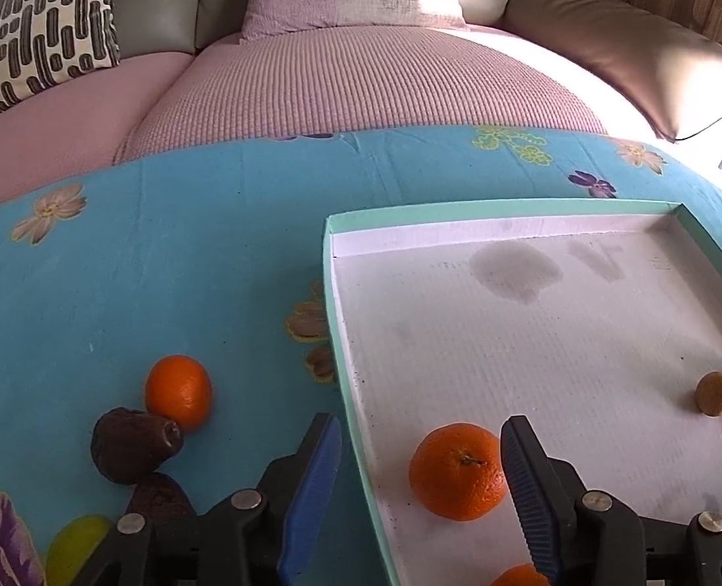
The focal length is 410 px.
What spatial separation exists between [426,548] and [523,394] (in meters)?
0.090

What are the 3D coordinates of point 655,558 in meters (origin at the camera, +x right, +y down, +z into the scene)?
(0.057, 0.053, 0.051)

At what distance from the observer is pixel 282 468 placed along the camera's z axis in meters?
0.090

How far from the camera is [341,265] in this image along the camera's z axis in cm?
23.7

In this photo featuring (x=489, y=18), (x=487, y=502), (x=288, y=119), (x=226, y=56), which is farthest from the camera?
(x=489, y=18)

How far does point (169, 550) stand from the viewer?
0.214 ft

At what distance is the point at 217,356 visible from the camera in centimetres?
20.2

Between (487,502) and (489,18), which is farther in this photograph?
(489,18)

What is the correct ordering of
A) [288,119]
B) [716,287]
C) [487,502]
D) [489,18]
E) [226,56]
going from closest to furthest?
[487,502]
[716,287]
[288,119]
[226,56]
[489,18]

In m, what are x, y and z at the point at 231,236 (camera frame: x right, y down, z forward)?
(-0.087, -0.038, 0.259)

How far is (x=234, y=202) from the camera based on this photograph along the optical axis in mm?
281

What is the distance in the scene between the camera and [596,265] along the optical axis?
24.2 cm

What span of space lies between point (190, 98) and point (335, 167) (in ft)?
0.878

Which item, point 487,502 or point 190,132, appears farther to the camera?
point 190,132

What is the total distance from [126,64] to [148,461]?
2.603 feet

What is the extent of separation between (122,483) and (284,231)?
0.180 meters

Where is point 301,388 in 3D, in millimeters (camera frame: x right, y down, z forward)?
(-29, 46, 191)

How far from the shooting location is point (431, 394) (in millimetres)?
185

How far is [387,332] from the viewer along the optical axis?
0.681ft

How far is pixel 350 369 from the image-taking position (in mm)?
192

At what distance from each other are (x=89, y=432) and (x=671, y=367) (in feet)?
1.103

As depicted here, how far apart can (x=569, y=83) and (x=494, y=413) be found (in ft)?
1.743

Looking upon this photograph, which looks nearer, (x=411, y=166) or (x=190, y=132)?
(x=411, y=166)
